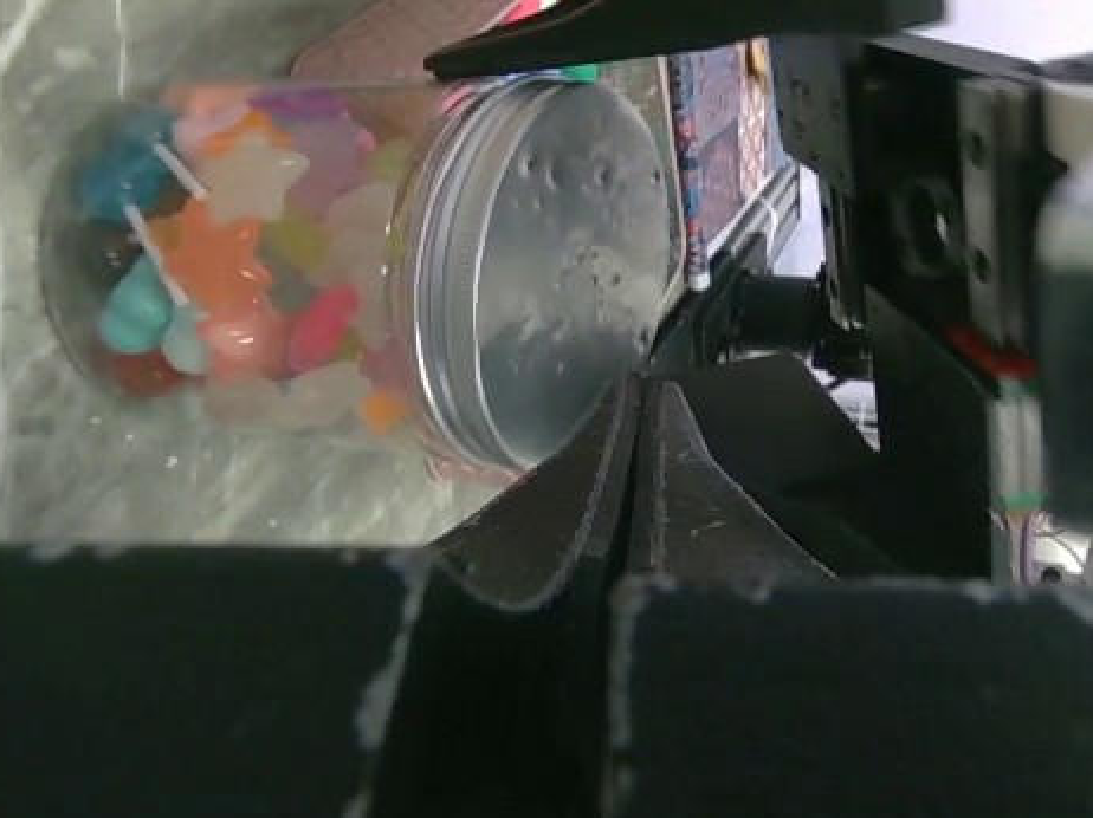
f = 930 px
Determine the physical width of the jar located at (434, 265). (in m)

Maybe 0.074 meters.

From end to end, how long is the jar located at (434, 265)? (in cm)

It measures roughly 13.9 centimeters.

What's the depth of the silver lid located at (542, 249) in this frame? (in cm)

Close to 18.5 centimeters.

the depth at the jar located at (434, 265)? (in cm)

Its depth is about 16.9 centimeters.

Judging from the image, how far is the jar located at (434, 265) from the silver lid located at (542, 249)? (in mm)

Estimated: 24 millimeters.

